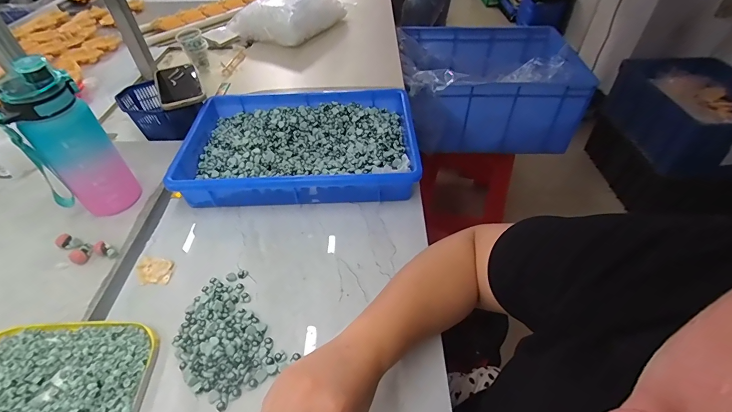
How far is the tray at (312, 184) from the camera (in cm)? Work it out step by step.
Edges: (166, 171), (421, 161)
Actual size ≈ 43.4 cm
Size in pixels = √((421 - 166)² + (171 - 161)²) = 255 px
Focal length ≈ 360 px
Distance = focal length · actual size / size in pixels = 360 · 43.4 / 255 = 61.3 cm
